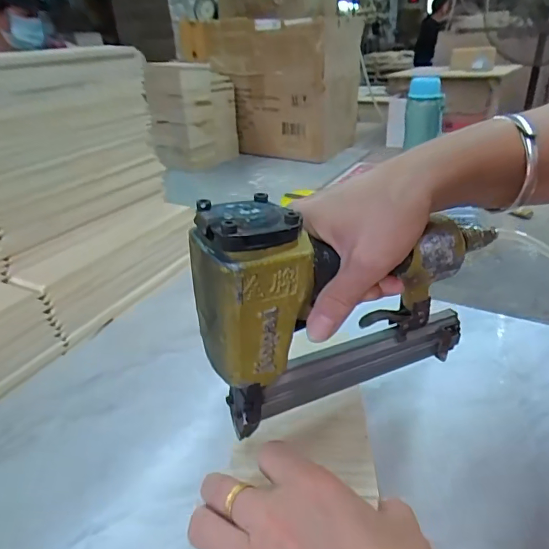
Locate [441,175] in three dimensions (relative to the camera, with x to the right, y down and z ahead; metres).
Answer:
(0.100, -0.059, 0.258)

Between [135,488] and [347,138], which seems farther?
[347,138]

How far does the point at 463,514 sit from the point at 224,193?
0.814 meters

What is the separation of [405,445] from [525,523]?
99 mm

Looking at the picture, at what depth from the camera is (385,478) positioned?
1.151 ft

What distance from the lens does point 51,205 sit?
20.92 inches

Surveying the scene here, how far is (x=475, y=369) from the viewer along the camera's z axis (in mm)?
466

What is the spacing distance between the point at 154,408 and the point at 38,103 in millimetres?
364

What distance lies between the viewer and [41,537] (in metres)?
0.324

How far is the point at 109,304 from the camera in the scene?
0.558m

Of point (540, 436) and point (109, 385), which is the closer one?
point (540, 436)

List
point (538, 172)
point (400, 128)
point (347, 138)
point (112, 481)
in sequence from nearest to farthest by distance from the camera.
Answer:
point (538, 172) → point (112, 481) → point (400, 128) → point (347, 138)

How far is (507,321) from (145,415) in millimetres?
441

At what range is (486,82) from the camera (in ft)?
4.385

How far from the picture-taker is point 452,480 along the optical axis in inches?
13.83

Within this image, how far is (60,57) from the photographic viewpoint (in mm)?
508

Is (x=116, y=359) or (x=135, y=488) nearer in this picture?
(x=135, y=488)

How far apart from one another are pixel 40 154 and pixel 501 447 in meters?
0.572

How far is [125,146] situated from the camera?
0.608 meters

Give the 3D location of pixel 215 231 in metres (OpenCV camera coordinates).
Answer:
(-0.030, -0.022, 0.218)

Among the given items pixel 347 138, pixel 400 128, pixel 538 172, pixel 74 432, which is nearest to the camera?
pixel 538 172

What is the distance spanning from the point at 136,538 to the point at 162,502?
3.1cm

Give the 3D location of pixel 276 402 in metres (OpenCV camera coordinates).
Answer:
(0.002, 0.090, 0.303)
